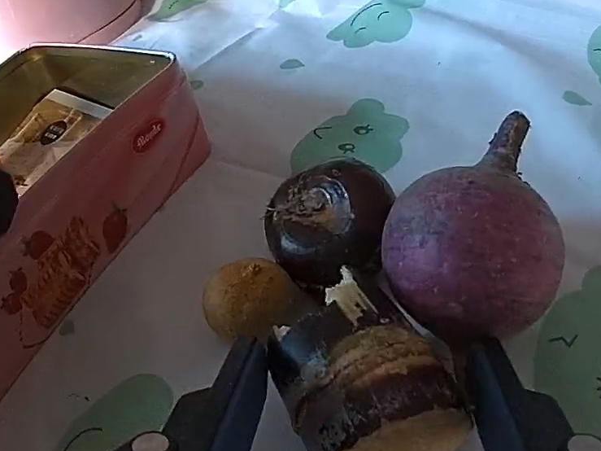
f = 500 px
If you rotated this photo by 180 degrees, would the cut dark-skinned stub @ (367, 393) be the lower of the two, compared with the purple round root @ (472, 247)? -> no
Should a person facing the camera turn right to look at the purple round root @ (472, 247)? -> no
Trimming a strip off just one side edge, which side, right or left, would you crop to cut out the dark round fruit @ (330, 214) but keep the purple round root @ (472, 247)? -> left
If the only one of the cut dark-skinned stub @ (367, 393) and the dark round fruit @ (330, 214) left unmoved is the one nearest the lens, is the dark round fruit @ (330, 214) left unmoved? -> no
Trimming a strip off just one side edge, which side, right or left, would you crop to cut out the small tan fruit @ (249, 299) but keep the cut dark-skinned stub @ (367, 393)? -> left
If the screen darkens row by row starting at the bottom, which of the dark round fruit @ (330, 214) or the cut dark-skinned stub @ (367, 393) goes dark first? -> the cut dark-skinned stub
